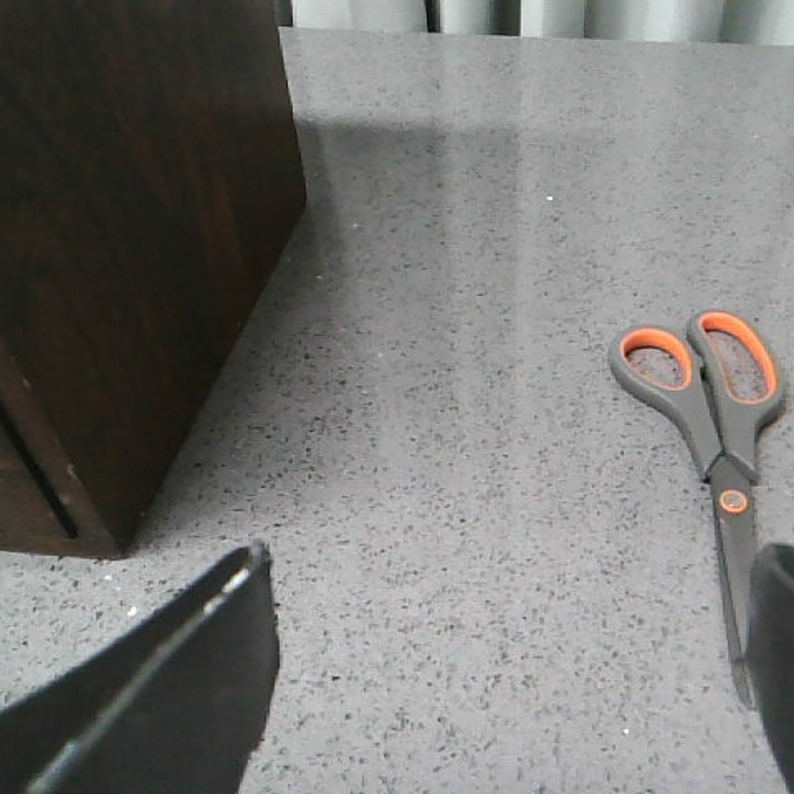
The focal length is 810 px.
[request] Approaching the dark wooden block seen at (143, 174) to sweep it over to the scissors seen at (720, 422): come at it from the left or right, in camera terms?
[reply] left
[request] A lid slides in horizontally and hides the dark wooden block seen at (143, 174) only after hiding the scissors seen at (720, 422). From which side of the image does it enter: right or left?
[reply] right
